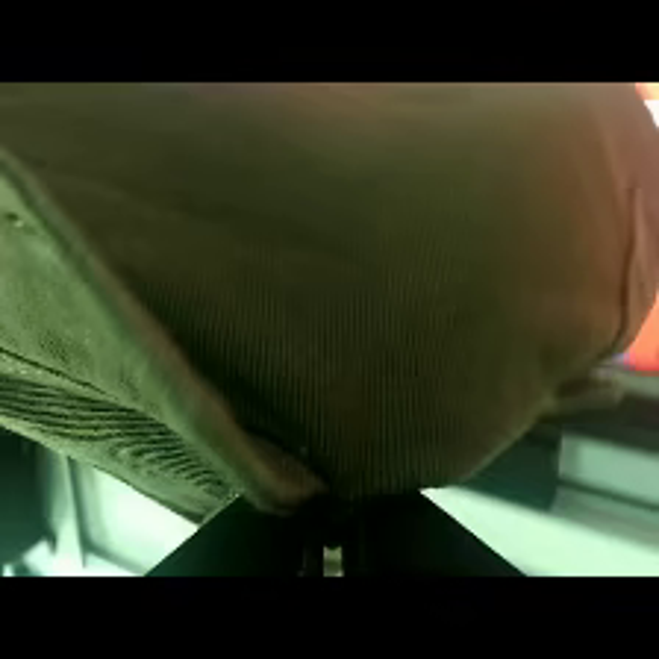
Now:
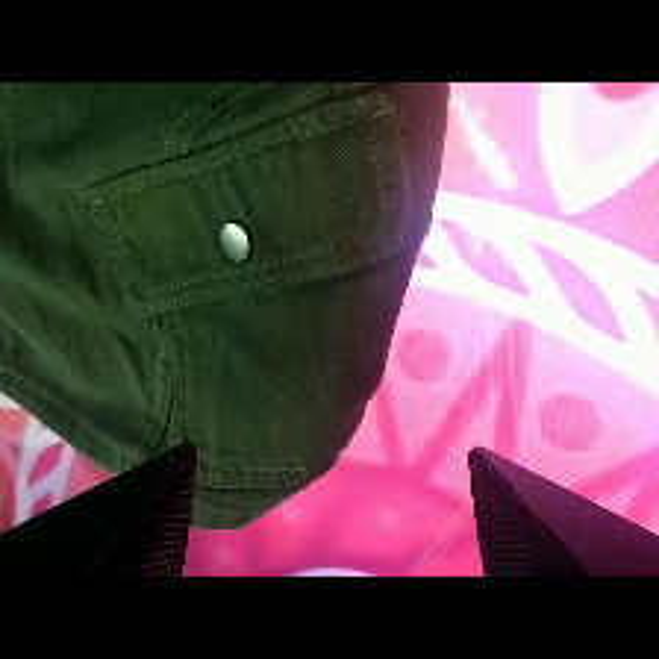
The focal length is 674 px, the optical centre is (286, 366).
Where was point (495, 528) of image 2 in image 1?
on the gripper
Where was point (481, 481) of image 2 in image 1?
on the gripper
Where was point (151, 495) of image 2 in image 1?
on the gripper
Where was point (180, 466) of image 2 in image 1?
on the gripper
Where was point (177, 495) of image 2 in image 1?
on the gripper
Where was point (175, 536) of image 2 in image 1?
on the gripper
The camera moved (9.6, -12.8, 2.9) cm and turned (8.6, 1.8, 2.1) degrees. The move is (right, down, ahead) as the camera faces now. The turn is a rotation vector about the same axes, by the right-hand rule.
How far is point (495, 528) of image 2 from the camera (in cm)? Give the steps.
In image 1: it moves with the camera, so can't triangulate
Estimated depth ≈ 14.6 cm
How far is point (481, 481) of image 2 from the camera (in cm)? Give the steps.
In image 1: it moves with the camera, so can't triangulate
Estimated depth ≈ 15.4 cm
